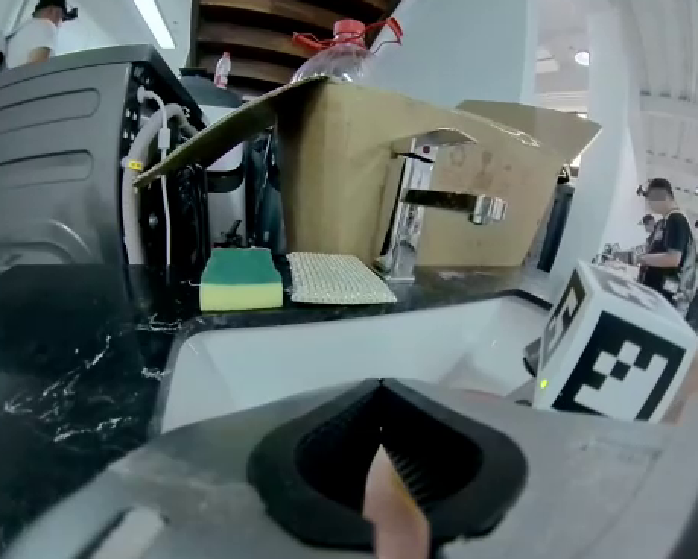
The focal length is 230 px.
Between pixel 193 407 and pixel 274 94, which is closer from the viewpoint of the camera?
pixel 193 407

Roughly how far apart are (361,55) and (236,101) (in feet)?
2.741

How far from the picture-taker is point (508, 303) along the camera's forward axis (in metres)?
0.317

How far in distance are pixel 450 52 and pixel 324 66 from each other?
1007mm

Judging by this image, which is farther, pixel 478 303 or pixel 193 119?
pixel 193 119

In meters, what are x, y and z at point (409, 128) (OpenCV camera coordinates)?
(0.073, -0.189, 0.244)

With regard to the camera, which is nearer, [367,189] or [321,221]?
[367,189]

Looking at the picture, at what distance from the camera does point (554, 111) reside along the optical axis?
431mm

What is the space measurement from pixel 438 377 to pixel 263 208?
4.391ft

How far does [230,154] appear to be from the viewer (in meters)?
0.929

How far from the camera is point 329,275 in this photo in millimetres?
221

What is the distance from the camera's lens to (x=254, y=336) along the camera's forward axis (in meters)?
0.187

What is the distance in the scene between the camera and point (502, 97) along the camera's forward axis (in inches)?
23.14

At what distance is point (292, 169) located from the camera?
13.29 inches

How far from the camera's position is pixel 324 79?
0.207m

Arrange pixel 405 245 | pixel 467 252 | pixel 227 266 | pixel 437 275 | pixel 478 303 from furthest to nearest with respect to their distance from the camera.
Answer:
pixel 467 252, pixel 437 275, pixel 478 303, pixel 405 245, pixel 227 266

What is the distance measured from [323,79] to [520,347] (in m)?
0.457

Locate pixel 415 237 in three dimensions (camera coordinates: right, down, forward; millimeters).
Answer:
(79, -49, 260)

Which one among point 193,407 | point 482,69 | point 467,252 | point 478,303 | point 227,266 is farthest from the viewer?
point 482,69

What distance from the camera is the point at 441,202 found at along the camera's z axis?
0.603 ft

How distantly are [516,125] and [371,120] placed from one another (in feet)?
2.027

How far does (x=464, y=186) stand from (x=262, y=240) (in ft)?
3.847

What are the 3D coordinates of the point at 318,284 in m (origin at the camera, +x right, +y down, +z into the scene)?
(-0.026, 0.005, 0.200)
